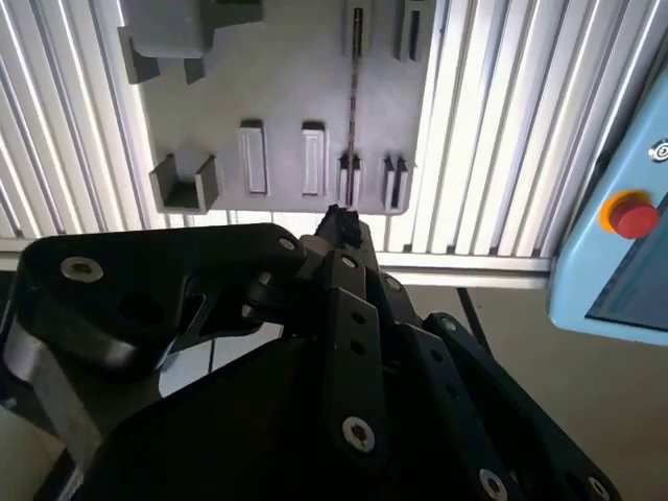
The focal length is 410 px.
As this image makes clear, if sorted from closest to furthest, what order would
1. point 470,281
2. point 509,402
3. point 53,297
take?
point 53,297, point 509,402, point 470,281

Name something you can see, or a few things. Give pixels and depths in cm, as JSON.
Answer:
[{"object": "grey fixture plate", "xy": [283, 94], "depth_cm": 30.1}, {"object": "red button", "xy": [631, 219], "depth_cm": 30.2}]

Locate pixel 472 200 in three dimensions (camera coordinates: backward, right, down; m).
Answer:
(-0.351, 0.119, -0.041)

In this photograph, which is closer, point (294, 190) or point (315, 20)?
point (315, 20)

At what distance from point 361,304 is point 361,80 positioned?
0.239 m

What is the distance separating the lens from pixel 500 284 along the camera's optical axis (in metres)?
0.394

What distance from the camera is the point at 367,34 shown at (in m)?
0.275

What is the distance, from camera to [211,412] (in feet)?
0.208

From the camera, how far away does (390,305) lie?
0.361 feet

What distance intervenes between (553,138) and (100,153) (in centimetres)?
36.4

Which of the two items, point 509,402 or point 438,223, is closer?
point 509,402

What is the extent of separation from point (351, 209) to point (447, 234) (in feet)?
0.301

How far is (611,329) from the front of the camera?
1.248 feet

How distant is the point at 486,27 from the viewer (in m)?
0.282

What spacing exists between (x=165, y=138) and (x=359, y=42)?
165 mm

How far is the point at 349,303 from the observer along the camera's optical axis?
0.310 feet

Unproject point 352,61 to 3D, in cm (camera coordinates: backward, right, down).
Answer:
(-28.9, 1.4, -13.3)

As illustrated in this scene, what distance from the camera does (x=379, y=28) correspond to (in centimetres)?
27.8
